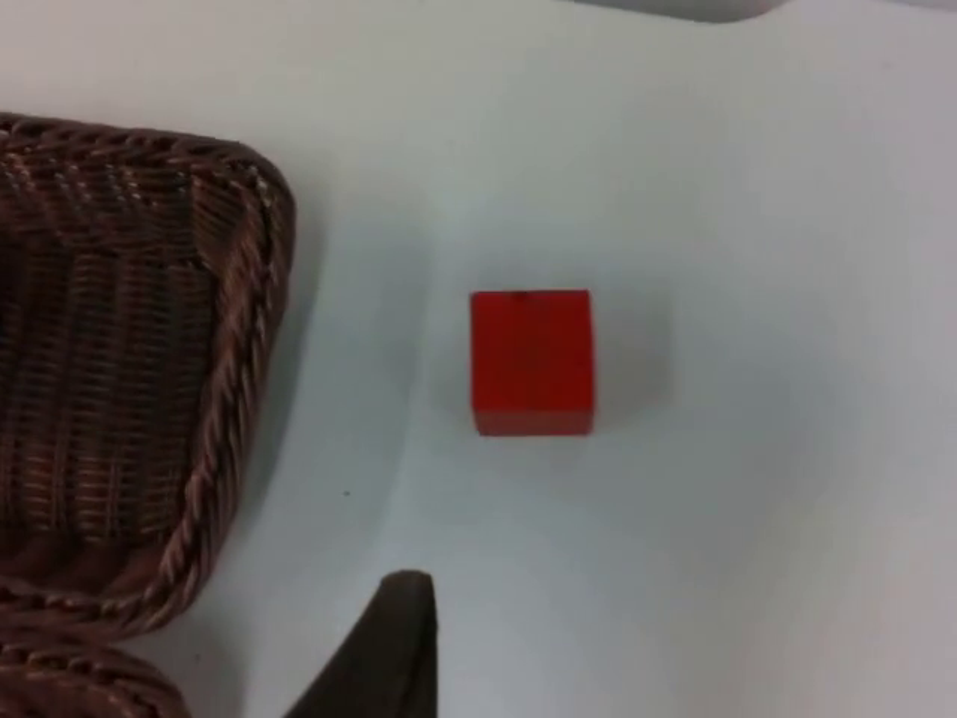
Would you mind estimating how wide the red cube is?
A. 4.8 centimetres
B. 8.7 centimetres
A

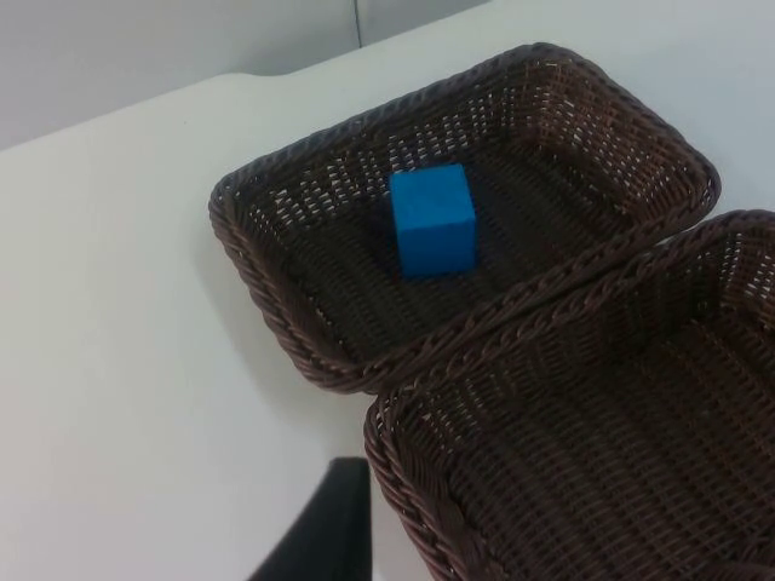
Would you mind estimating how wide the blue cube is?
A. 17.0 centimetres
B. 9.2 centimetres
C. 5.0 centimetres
C

